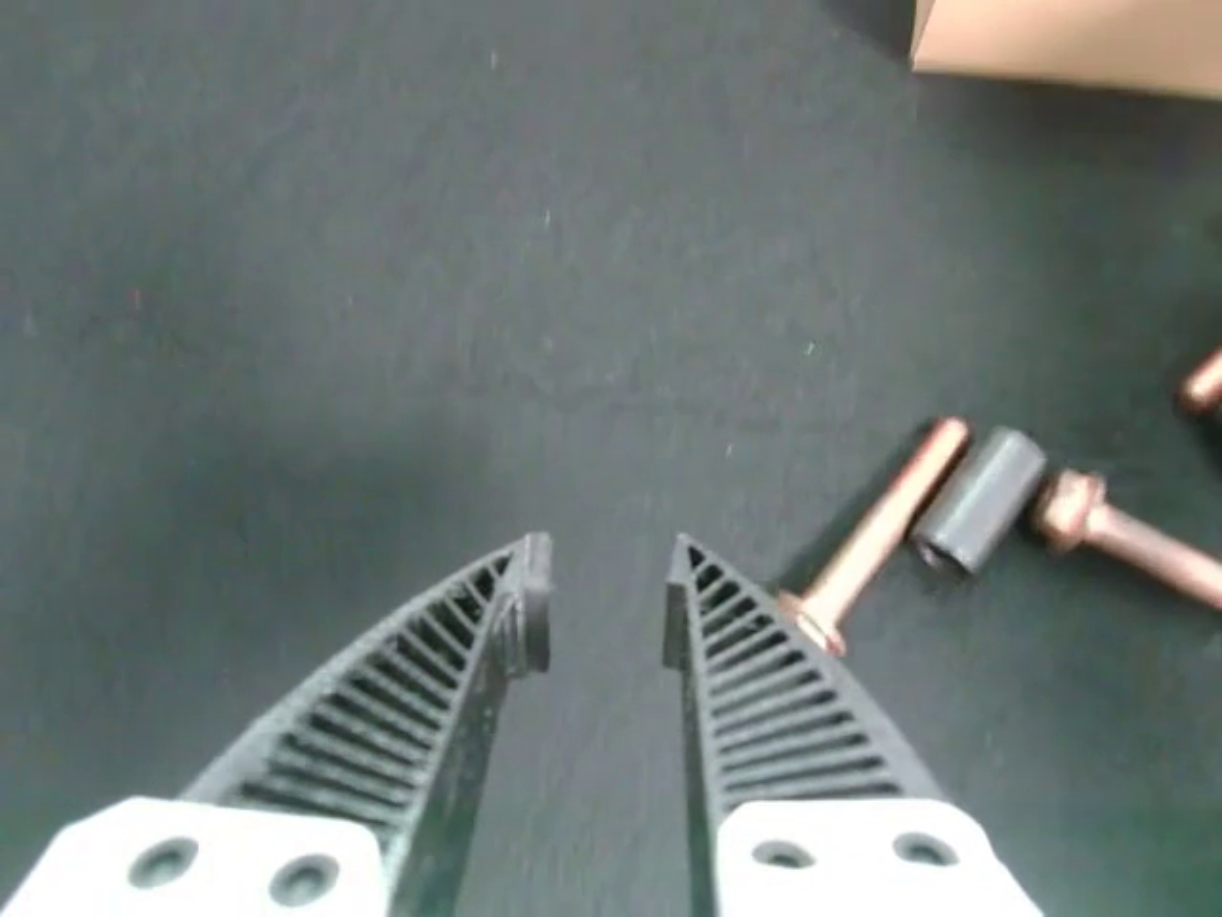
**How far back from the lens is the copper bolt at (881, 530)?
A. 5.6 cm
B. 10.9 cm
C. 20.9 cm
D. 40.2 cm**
C

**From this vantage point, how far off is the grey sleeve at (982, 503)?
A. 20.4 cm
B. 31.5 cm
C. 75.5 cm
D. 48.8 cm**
A

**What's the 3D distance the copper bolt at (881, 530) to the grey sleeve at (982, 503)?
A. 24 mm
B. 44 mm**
A

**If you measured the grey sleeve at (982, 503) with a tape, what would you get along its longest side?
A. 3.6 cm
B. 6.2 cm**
A

